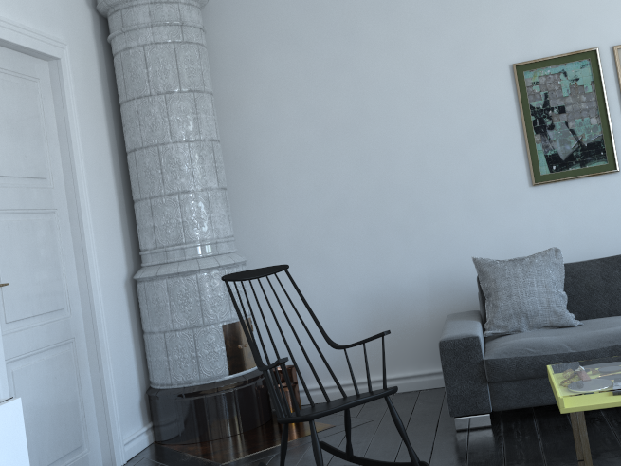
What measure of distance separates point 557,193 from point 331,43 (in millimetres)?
1813

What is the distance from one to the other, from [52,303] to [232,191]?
1.61 meters

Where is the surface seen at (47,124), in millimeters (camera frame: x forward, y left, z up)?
(4784, 1473, 613)

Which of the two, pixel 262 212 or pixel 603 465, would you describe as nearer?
pixel 603 465

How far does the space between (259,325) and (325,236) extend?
0.76m

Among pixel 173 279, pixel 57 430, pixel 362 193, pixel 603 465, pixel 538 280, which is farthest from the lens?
pixel 362 193

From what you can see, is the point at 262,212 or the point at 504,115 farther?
the point at 262,212

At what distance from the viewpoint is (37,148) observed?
15.2ft

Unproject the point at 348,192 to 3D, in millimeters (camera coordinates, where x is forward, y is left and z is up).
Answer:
(5628, -257, 277)

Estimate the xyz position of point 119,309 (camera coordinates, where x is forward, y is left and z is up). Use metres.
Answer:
(5.23, 1.16, -0.46)

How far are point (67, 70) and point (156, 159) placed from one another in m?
0.74

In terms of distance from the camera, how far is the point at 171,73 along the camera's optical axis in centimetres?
524

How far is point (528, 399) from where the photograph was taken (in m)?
4.31

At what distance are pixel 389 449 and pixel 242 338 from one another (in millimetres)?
1386

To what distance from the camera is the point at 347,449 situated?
13.5ft

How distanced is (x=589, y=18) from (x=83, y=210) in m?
3.37

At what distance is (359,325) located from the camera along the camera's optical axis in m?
5.65

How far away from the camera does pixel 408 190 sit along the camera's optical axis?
218 inches

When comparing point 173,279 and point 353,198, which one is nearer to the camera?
point 173,279

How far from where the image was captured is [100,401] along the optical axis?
16.0 feet

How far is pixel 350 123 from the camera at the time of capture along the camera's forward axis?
5609 millimetres

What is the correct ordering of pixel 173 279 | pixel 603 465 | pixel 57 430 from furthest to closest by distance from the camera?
pixel 173 279 → pixel 57 430 → pixel 603 465

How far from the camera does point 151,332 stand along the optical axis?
17.4 ft
